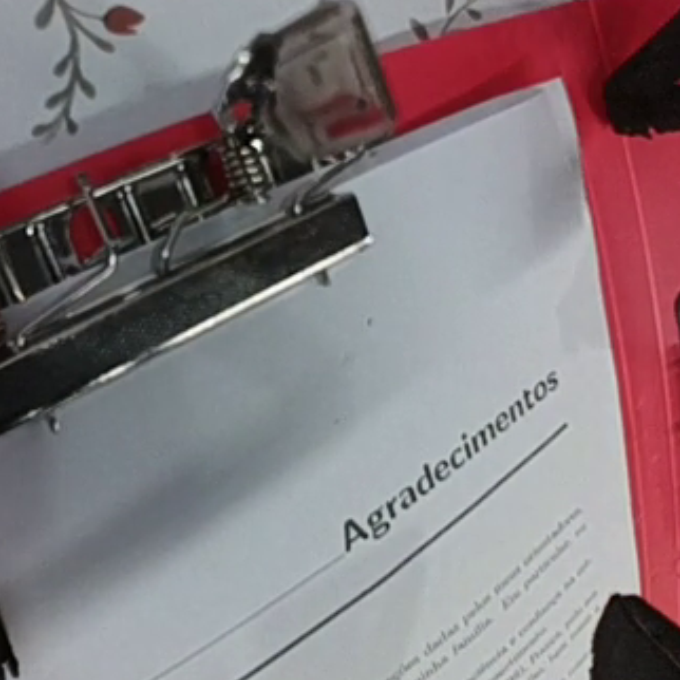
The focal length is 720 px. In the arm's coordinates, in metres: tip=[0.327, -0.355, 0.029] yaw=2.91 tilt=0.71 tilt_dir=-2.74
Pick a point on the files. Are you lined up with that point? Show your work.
Files: at (324, 417)
Going straight down, the gripper lands at: (216, 581)
Error right in the picture ≈ 0.021 m
Error up in the picture ≈ 0.027 m
Picture right, in the arm's axes = (cos(yaw), sin(yaw)) = (cos(2.91), sin(2.91)) = (-0.973, 0.230)
Picture up, in the arm's axes = (-sin(yaw), cos(yaw)) = (-0.230, -0.973)
Move = error right * picture right + error up * picture up = 0.021 * (-0.973, 0.230) + 0.027 * (-0.230, -0.973) = (-0.027, -0.021) m
Goal = tip + move = (0.327, -0.355) + (-0.027, -0.021) = (0.300, -0.376) m
Distance to move = sqrt((-0.027)^2 + (-0.021)^2) = 0.034 m
Lined up (within 0.02 m)? 0.034 >= 0.02, so no
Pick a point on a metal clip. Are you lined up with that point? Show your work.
Metal clip: at (155, 279)
Going straight down, the gripper lands at: (216, 581)
Error right in the picture ≈ -0.010 m
Error up in the picture ≈ 0.051 m
Picture right, in the arm's axes = (cos(yaw), sin(yaw)) = (cos(2.91), sin(2.91)) = (-0.973, 0.230)
Picture up, in the arm's axes = (-sin(yaw), cos(yaw)) = (-0.230, -0.973)
Move = error right * picture right + error up * picture up = -0.010 * (-0.973, 0.230) + 0.051 * (-0.230, -0.973) = (-0.002, -0.052) m
Goal = tip + move = (0.327, -0.355) + (-0.002, -0.052) = (0.325, -0.407) m
Distance to move = sqrt((-0.002)^2 + (-0.052)^2) = 0.052 m
Lined up (within 0.02 m)? 0.052 >= 0.02, so no
